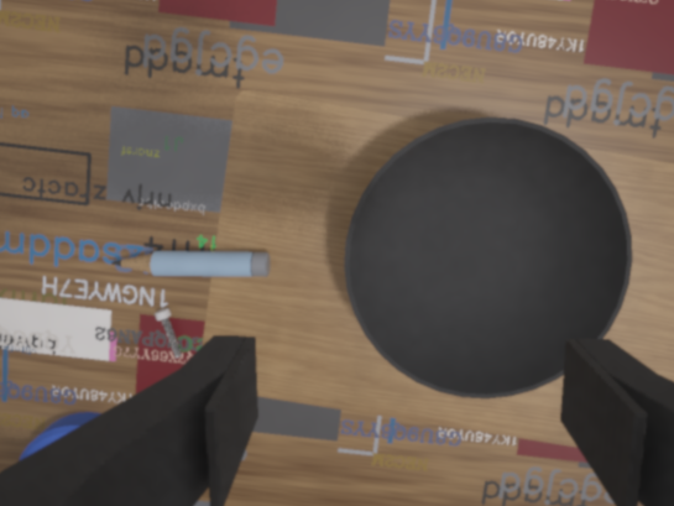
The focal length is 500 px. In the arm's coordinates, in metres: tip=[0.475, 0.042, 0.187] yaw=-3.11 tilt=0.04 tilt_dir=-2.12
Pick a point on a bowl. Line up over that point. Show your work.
Bowl: at (487, 256)
Where the gripper would land: (377, 234)
Offset right in the image: about 0.075 m
Offset up in the image: about -0.018 m
Image right, in the arm's axes = (cos(yaw), sin(yaw)) = (cos(-3.11), sin(-3.11)) = (-1.000, -0.032)
Image up, in the arm's axes = (-sin(yaw), cos(yaw)) = (0.032, -1.000)
Move = offset right * image right + offset up * image up = 0.075 * (-1.000, -0.032) + (-0.018) * (0.032, -1.000) = (-0.076, 0.016) m
Goal = tip + move = (0.475, 0.042) + (-0.076, 0.016) = (0.399, 0.058) m
Distance to move = sqrt((-0.076)^2 + 0.016^2) = 0.078 m
Lined up already (within 0.02 m)? 0.078 >= 0.02, so no
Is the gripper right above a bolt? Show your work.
Bolt: at (168, 329)
Where the gripper would land: (377, 234)
Offset right in the image: about -0.143 m
Offset up in the image: about -0.069 m
Image right, in the arm's axes = (cos(yaw), sin(yaw)) = (cos(-3.11), sin(-3.11)) = (-1.000, -0.032)
Image up, in the arm's axes = (-sin(yaw), cos(yaw)) = (0.032, -1.000)
Move = offset right * image right + offset up * image up = -0.143 * (-1.000, -0.032) + (-0.069) * (0.032, -1.000) = (0.141, 0.074) m
Goal = tip + move = (0.475, 0.042) + (0.141, 0.074) = (0.616, 0.116) m
Distance to move = sqrt(0.141^2 + 0.074^2) = 0.159 m
Lined up (within 0.02 m)? 0.159 >= 0.02, so no
